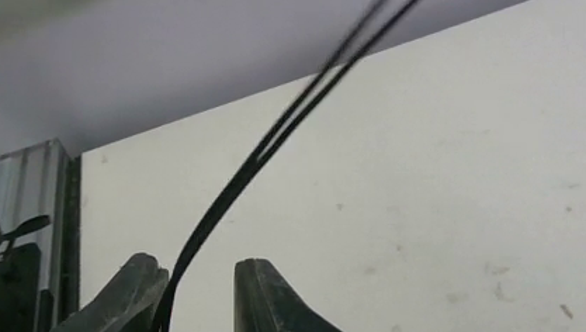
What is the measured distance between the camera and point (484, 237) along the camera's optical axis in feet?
1.60

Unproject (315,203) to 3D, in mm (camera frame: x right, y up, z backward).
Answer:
(18, -34, -555)

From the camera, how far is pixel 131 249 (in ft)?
1.82

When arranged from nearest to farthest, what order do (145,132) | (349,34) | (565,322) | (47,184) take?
1. (565,322)
2. (47,184)
3. (145,132)
4. (349,34)

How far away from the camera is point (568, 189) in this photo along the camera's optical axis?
0.51m

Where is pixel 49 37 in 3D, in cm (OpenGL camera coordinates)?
(-27.3, 14.5, -66.2)

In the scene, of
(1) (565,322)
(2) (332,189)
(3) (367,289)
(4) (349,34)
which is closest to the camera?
(1) (565,322)

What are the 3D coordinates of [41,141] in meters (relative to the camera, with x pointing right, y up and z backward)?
(-0.315, 0.031, -0.734)

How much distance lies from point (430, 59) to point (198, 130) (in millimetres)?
266

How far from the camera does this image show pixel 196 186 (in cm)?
61.0

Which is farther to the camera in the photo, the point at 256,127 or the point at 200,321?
the point at 256,127

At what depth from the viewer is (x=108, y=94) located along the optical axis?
721 mm

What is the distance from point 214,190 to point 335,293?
0.600ft

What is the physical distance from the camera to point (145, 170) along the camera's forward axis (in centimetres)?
65.0

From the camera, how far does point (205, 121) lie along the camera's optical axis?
0.70 metres

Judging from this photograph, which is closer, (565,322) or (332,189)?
(565,322)

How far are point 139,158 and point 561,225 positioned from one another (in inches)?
16.52

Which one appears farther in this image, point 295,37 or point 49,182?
point 295,37

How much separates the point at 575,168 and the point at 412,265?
0.16 meters

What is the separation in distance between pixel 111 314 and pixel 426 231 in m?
0.43

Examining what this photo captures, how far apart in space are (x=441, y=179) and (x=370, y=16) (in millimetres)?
280

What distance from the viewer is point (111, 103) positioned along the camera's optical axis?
0.73 m

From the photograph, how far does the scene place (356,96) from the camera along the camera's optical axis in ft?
2.21
